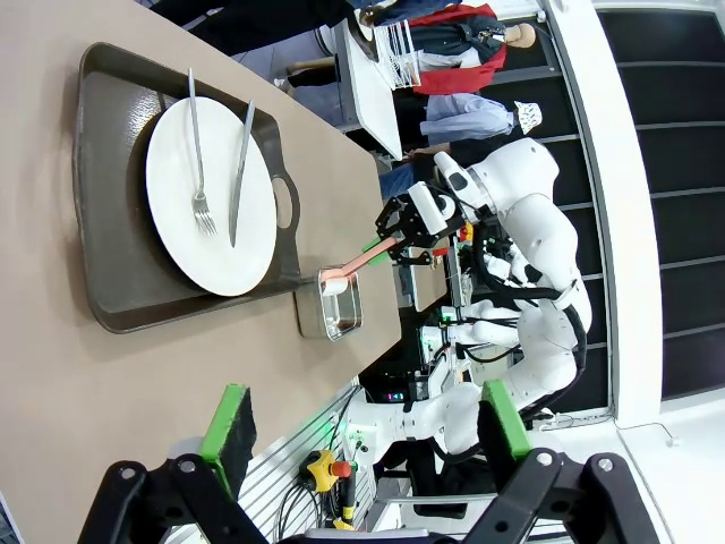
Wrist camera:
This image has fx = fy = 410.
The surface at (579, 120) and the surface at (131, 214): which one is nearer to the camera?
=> surface at (131, 214)
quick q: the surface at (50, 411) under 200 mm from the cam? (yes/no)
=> No.
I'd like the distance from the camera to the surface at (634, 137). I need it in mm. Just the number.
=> 3693
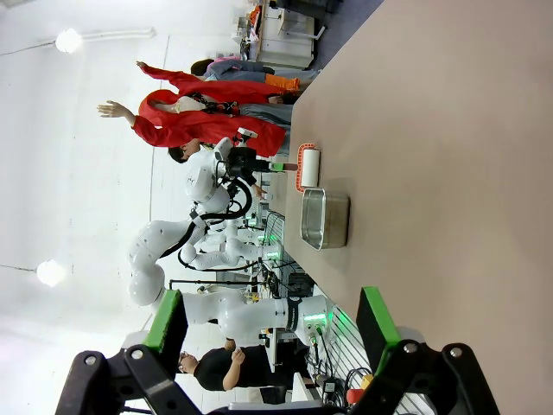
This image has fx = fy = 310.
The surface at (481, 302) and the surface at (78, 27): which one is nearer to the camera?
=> surface at (481, 302)
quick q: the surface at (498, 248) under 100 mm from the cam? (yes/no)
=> No.
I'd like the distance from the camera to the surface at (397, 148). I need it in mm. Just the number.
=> 443
